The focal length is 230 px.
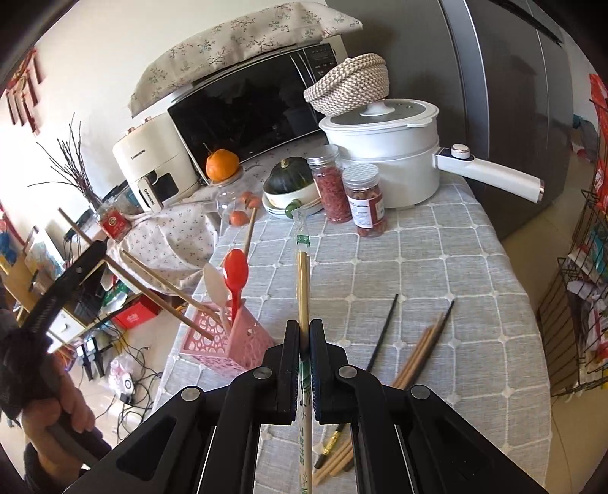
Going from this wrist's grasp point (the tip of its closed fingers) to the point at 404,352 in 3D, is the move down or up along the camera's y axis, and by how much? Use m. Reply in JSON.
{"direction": "down", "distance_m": 0.066}

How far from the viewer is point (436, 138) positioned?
323 mm

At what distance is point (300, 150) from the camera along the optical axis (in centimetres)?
60.6

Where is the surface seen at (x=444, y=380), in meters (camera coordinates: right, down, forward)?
(0.158, 0.128, 0.209)

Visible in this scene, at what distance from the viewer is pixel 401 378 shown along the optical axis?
22.8cm

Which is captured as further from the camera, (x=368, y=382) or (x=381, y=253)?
(x=381, y=253)

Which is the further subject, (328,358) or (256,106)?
(256,106)

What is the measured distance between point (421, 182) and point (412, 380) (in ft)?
1.073

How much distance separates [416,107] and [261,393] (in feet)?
1.570

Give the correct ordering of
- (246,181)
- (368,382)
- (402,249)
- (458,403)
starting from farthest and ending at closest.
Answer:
1. (246,181)
2. (402,249)
3. (458,403)
4. (368,382)

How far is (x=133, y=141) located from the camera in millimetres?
456

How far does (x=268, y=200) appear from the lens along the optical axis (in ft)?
1.686

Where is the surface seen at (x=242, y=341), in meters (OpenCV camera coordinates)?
(-0.070, 0.083, 0.246)

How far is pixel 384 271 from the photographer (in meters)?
0.342

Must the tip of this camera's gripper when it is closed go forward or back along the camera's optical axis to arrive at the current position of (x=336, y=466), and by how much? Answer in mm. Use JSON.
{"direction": "forward", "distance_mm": 50}

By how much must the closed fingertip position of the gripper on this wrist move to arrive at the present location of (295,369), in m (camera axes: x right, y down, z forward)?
(-0.005, 0.001, -0.048)

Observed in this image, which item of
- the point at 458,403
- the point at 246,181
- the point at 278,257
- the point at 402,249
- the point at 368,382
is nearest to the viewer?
the point at 368,382

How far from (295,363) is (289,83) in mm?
608

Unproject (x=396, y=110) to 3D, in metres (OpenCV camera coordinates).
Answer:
(0.166, -0.290, 0.337)

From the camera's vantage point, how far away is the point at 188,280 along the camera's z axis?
2.352 ft

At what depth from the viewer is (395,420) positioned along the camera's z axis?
61 mm

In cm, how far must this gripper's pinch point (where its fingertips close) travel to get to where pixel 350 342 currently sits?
17.8

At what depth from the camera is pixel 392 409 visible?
6.3 centimetres

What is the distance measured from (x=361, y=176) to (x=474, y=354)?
0.944ft

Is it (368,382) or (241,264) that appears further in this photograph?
(241,264)

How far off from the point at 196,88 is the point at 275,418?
0.626m

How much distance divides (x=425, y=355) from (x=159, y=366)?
93.8 centimetres
